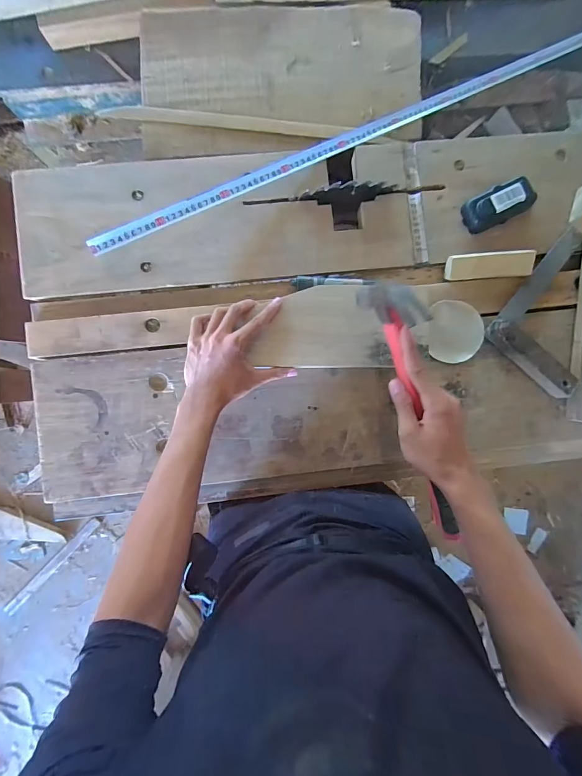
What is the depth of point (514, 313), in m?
0.50
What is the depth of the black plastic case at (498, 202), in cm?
52.4
